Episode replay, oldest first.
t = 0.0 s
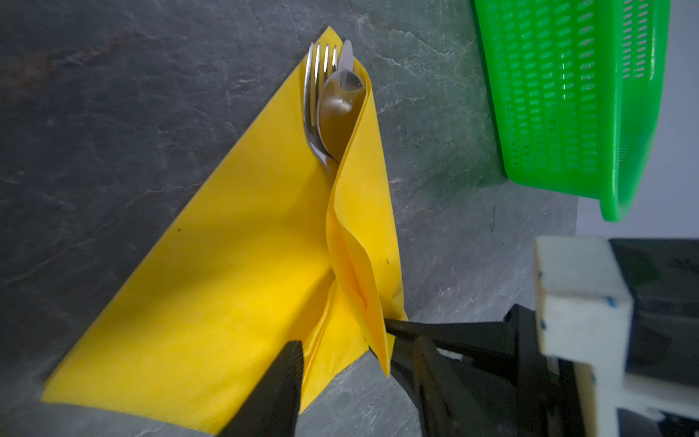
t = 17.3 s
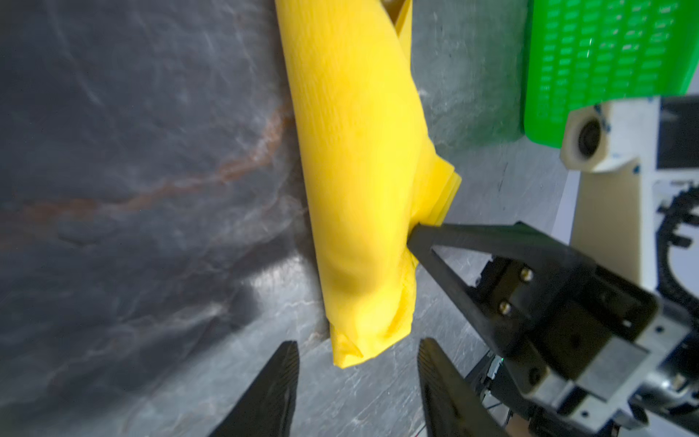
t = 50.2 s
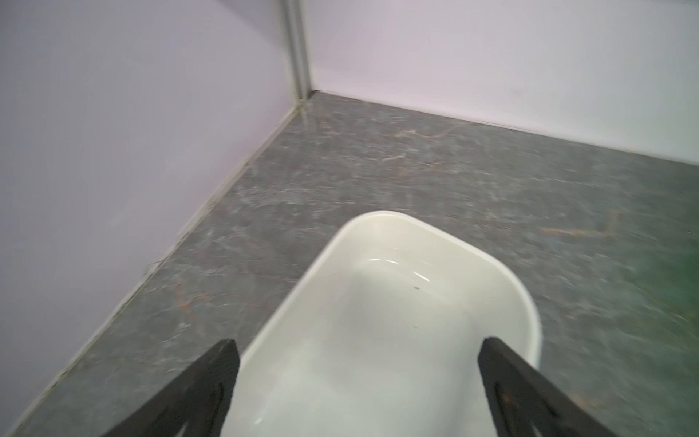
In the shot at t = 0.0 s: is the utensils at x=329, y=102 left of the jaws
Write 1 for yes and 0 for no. 1
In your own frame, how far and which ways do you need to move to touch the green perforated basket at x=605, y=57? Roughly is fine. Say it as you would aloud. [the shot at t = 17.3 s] eighteen centimetres right, ten centimetres up, fourteen centimetres forward
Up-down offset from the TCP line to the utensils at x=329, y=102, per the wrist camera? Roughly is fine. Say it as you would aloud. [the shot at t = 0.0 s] eight centimetres up
